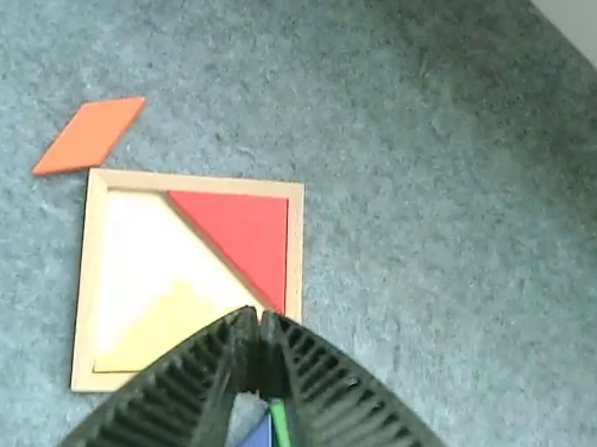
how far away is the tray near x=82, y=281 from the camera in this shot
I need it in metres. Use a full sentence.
Seen from the camera, the tray near x=82, y=281 lies at a depth of 0.288 m.
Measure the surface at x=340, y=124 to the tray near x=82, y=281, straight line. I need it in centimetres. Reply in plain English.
Straight-line distance, the surface at x=340, y=124 to the tray near x=82, y=281: 17.9 cm.
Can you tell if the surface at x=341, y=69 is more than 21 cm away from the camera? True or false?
True.
